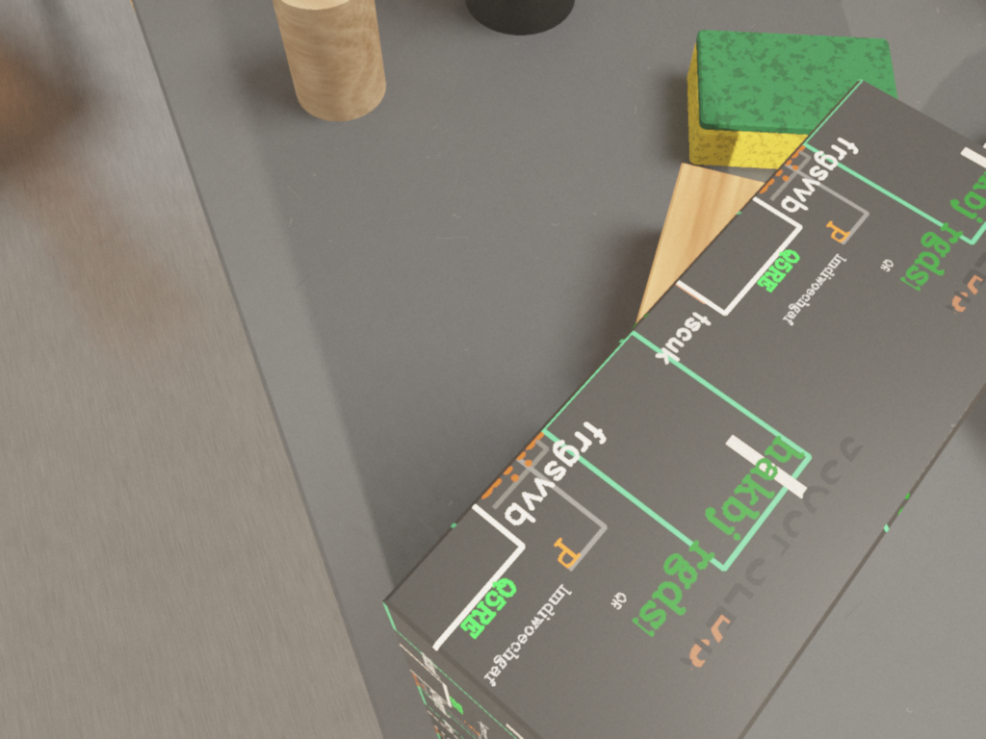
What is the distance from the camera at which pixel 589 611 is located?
161 mm

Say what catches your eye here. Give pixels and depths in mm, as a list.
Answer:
- sponge (772, 90): 448 mm

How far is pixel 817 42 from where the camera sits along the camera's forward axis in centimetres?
46.2

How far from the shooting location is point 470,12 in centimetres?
51.5

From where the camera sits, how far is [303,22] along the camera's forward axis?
0.43 m

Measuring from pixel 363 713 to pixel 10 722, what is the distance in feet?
1.29

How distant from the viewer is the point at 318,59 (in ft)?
1.46

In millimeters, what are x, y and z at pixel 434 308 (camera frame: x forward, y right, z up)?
(430, -26, 27)

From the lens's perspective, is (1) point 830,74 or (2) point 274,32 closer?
(1) point 830,74

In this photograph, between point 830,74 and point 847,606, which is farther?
point 830,74

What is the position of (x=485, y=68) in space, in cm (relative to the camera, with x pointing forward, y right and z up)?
(49.7, -0.4, 15.5)

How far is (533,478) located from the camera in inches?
6.79

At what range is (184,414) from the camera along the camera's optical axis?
4.089ft

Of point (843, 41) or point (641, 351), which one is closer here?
point (641, 351)

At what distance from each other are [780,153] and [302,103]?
234 mm

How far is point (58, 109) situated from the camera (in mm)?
1487

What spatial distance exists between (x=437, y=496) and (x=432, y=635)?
23.0cm

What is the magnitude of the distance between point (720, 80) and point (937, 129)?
255mm
